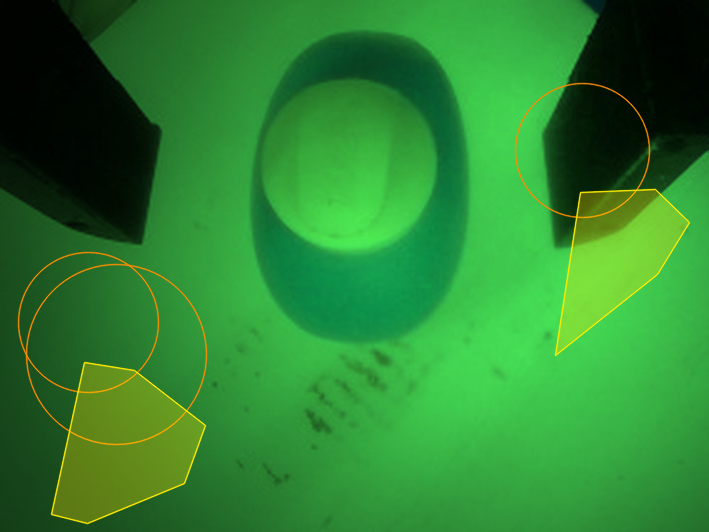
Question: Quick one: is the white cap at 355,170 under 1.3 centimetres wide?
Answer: No

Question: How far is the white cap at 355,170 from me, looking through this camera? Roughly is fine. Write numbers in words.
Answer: Nine centimetres

